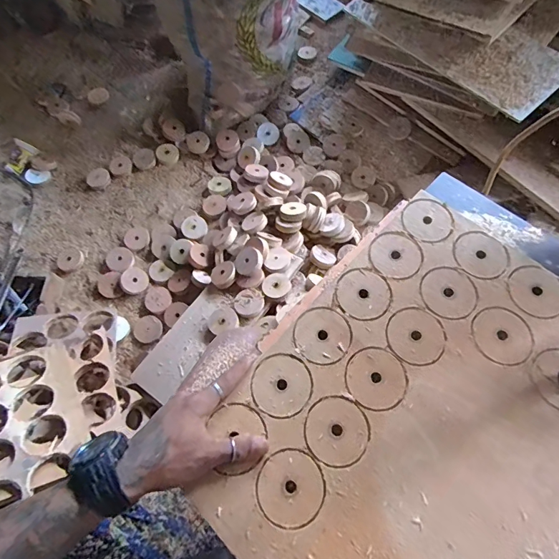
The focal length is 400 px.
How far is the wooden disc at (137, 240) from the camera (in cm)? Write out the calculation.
Edges: (122, 240), (150, 240)
Physical size ≈ 7.1 cm
Size in pixels = 150 - 122 = 28 px
Distance from the camera = focal length * physical size / size in pixels = 400 * 7.1 / 28 = 101.4 cm
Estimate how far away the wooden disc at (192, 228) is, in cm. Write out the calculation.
Edges: (180, 227), (208, 227)
Physical size ≈ 7.0 cm
Size in pixels = 208 - 180 = 28 px
Distance from the camera = focal length * physical size / size in pixels = 400 * 7.0 / 28 = 100.0 cm
